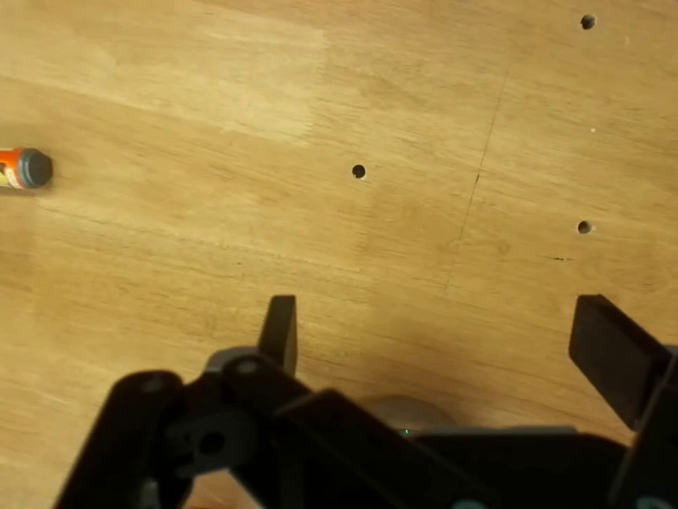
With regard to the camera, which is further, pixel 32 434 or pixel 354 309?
pixel 32 434

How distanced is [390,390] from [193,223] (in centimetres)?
19.0

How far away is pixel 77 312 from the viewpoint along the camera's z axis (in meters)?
0.400

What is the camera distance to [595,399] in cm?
37.3

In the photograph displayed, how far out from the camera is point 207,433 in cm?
11.0

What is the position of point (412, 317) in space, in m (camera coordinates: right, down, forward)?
(0.053, 0.046, 0.375)

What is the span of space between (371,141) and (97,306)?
0.240 metres

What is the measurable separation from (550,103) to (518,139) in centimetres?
3.0

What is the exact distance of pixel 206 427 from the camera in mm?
110

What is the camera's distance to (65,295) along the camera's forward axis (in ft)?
1.307

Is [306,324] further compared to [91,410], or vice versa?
[91,410]

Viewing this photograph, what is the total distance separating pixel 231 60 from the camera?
0.355 m

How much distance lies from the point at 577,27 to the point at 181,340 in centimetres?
35.0

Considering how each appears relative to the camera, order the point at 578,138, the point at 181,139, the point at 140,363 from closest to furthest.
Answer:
the point at 578,138, the point at 181,139, the point at 140,363

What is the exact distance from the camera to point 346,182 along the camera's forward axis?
36.2 centimetres

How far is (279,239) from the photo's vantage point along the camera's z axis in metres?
0.374

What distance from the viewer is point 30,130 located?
0.378 metres

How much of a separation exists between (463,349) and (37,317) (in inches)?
12.83

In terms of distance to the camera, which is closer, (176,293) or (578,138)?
(578,138)

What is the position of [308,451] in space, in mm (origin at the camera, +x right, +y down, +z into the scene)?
(-5, 33, 88)

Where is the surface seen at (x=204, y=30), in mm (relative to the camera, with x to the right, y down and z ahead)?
(-91, -152, 353)

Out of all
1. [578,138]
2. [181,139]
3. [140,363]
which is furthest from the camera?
[140,363]

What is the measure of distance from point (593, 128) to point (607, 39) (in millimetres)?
55
